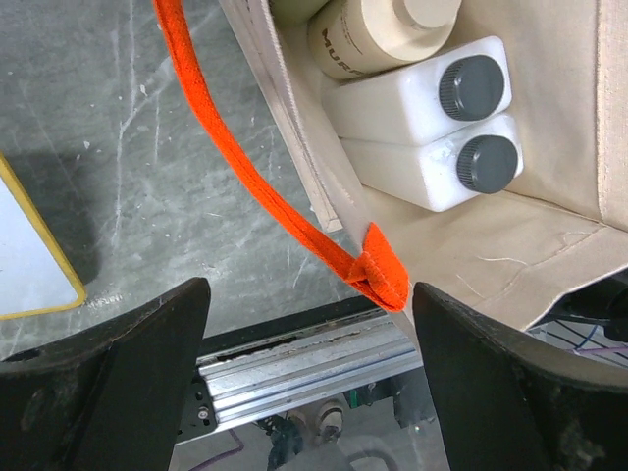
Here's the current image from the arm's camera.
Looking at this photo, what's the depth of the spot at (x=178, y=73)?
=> approx. 9.0 inches
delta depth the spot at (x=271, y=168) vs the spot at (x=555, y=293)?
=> approx. 6.9 inches
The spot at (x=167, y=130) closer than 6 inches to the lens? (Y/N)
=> N
